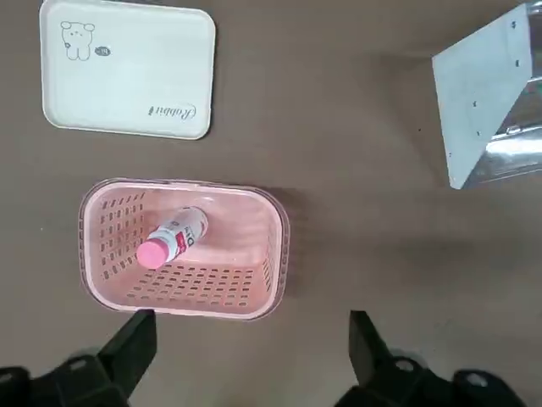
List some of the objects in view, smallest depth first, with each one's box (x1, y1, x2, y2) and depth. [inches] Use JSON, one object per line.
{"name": "white bottle pink cap", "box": [136, 238, 169, 269], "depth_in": 17.0}
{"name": "white plastic tray", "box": [40, 0, 215, 140], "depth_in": 23.2}
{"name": "pink plastic basket", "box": [79, 179, 290, 321], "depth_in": 24.8}

